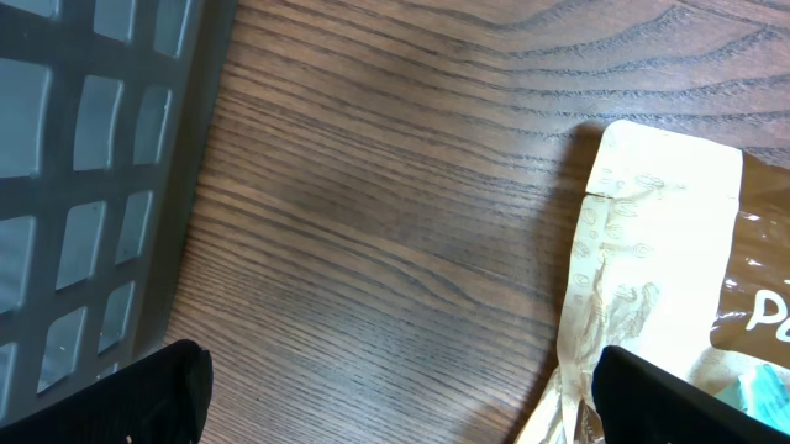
<question>Tell me how much farther the gripper must advance to line up with the tan snack bag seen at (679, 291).
(A) 6 cm
(B) 4 cm
(C) 3 cm</question>
<answer>(C)</answer>
<question>If I wanted my jaws lined up with the tan snack bag, how far would I slide sideways?
(A) 9 cm left
(B) 9 cm right</question>
<answer>(B)</answer>
